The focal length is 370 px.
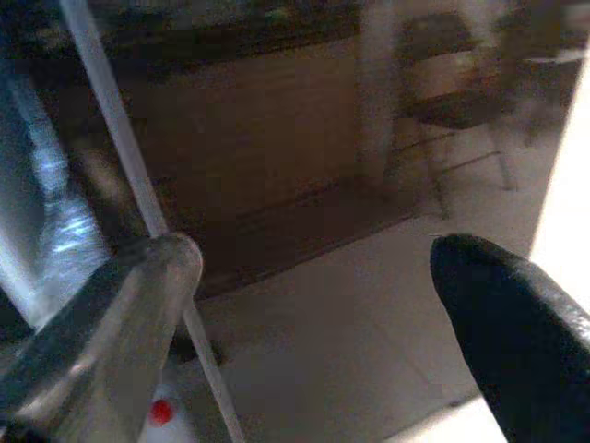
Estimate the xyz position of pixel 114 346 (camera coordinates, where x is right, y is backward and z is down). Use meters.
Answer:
(-0.030, -0.061, 0.021)

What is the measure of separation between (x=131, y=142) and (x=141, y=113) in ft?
0.078

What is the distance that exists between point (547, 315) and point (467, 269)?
2.1 cm

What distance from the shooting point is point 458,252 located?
0.297 feet

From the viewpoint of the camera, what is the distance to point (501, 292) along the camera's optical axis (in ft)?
0.242

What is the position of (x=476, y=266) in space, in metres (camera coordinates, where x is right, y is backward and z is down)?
(0.040, -0.082, 0.011)

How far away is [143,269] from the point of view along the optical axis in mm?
76

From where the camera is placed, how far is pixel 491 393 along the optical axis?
0.254ft

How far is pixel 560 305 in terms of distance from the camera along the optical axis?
0.066 meters

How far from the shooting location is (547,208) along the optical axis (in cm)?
55.7

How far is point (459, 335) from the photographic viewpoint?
8.8 cm

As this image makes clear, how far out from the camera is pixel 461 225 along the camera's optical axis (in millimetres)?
503

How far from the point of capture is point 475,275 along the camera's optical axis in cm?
8.1

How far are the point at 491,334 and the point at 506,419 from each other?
1.7 centimetres

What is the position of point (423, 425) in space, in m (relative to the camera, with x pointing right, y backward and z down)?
(0.272, -0.787, 0.441)
